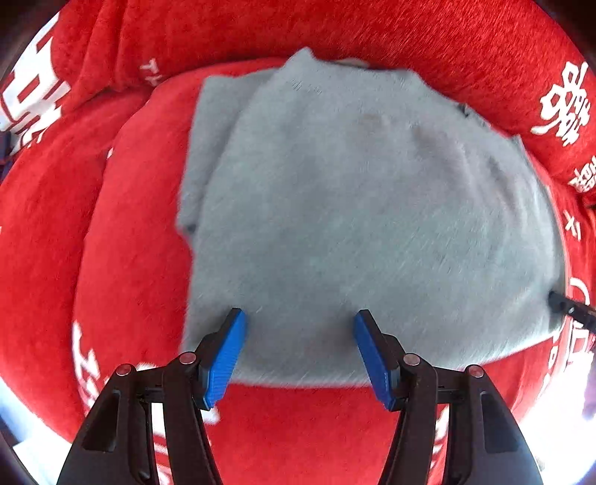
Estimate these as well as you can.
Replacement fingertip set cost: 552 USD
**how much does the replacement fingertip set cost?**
552 USD

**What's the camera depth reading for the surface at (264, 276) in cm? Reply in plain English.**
In this image, the depth of the surface at (264, 276) is roughly 13.2 cm.

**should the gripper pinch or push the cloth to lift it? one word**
Pinch

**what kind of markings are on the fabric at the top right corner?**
It has white character-like symbols printed on it.

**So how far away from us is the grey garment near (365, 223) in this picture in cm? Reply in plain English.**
The camera is separated from the grey garment near (365, 223) by 14.2 cm.

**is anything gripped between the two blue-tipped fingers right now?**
no, nothing gripped

